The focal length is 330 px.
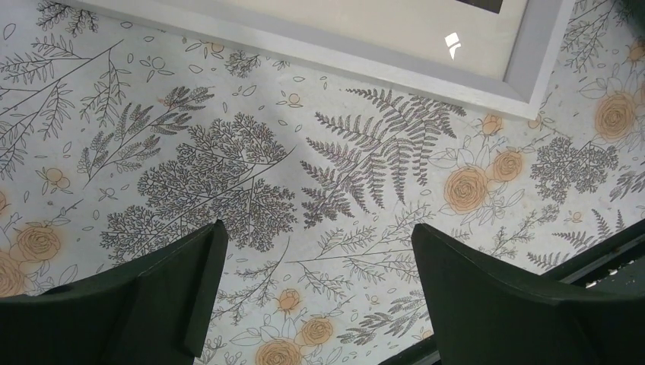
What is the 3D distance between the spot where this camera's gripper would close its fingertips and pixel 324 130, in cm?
11.3

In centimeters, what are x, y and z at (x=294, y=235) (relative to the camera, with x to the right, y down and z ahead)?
(-2.3, 3.9, 25.9)

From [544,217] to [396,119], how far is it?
6.57 inches

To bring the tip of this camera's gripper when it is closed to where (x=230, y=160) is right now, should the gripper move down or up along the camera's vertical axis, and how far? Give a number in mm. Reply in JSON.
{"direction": "up", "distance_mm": 38}

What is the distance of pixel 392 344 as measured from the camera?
0.964 ft

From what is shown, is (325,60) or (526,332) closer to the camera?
(526,332)

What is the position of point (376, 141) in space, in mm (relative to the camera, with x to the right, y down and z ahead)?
(40, -35, 253)

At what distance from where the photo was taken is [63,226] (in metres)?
0.23

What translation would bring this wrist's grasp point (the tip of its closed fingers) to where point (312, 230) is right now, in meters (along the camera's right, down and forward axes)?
(-0.007, 0.016, 0.110)

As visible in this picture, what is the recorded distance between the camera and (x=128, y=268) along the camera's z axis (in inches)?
3.60

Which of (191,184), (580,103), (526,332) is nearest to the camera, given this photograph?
(526,332)

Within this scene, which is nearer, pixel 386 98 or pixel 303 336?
pixel 386 98

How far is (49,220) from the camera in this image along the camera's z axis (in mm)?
229

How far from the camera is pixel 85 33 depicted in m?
0.21

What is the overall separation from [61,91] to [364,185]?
22.0 centimetres

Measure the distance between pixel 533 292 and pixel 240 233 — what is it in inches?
8.42

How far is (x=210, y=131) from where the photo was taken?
0.23m

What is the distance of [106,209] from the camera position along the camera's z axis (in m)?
0.23

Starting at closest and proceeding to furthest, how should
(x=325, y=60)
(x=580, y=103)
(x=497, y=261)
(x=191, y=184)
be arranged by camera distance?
1. (x=497, y=261)
2. (x=325, y=60)
3. (x=191, y=184)
4. (x=580, y=103)

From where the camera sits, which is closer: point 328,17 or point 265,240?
point 328,17

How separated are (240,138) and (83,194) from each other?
0.12 meters

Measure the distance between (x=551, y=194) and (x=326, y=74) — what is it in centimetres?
22.3

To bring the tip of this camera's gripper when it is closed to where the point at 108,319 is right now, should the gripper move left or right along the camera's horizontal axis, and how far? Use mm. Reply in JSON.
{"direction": "left", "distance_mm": 43}

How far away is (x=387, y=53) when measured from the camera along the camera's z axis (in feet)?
0.75

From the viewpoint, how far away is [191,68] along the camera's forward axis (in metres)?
0.22

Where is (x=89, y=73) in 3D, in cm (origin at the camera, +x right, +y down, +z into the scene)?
(-15.5, -7.5, 21.4)

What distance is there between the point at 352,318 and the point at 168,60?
0.809ft
